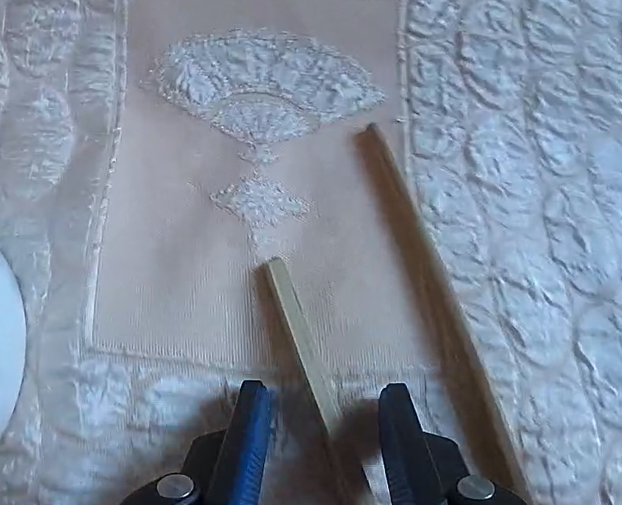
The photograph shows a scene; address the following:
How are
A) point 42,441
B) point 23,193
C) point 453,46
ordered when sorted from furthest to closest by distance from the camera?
1. point 453,46
2. point 23,193
3. point 42,441

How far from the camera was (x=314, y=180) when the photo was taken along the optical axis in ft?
0.480

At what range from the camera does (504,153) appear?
0.519 ft

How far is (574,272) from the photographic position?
0.478ft

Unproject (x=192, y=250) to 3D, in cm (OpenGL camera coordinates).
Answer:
(-3.3, 0.1, -13.4)

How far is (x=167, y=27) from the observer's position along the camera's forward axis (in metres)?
0.146

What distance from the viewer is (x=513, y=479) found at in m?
0.114

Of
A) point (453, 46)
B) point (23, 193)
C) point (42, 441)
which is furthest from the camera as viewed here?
point (453, 46)

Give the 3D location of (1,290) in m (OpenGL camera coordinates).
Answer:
(-0.083, -0.009, -0.109)

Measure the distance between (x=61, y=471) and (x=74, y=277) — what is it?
5.5cm

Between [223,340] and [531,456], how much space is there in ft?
0.307

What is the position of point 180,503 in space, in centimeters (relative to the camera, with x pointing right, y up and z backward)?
(-2.2, -4.2, -7.1)

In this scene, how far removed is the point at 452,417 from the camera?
122mm

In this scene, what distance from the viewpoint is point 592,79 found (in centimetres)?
16.4

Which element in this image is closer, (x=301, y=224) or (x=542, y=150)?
(x=301, y=224)

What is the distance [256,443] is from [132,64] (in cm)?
12.7

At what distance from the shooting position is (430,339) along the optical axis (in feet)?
0.427

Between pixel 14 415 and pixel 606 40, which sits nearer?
pixel 14 415

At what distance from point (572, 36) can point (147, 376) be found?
7.76 inches

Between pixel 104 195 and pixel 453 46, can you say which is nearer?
pixel 104 195

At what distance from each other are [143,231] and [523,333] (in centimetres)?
11.7

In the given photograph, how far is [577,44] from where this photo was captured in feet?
0.531

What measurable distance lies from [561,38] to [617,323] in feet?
0.370
